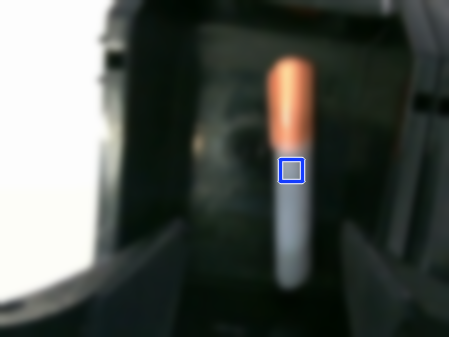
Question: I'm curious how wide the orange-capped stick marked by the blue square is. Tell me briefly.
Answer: 1.9 centimetres wide.

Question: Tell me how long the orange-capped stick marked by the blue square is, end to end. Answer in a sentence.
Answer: It's 11.8 centimetres long.

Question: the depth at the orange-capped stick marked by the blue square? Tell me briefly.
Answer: Somewhere near 21.6 centimetres.

